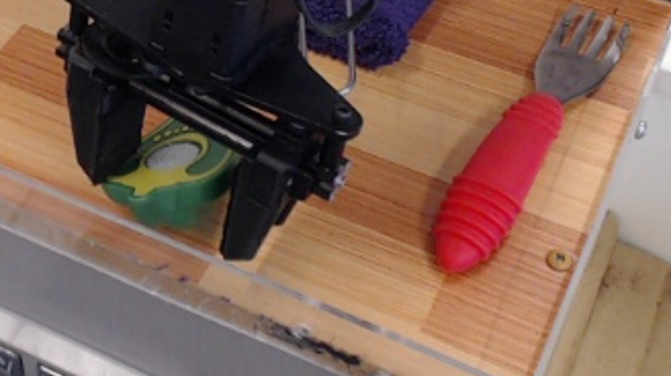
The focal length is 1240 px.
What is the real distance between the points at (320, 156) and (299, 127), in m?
0.010
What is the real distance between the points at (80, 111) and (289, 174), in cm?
7.5
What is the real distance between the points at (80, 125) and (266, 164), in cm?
7.0
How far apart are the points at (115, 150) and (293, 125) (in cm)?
7.7
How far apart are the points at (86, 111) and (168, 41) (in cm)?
4.7
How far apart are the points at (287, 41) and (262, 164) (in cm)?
4.0
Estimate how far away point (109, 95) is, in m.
0.393
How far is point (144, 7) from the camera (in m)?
0.382
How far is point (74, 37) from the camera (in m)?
0.396
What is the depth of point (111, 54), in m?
0.390
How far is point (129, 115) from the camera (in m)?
0.415
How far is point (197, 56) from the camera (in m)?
0.358
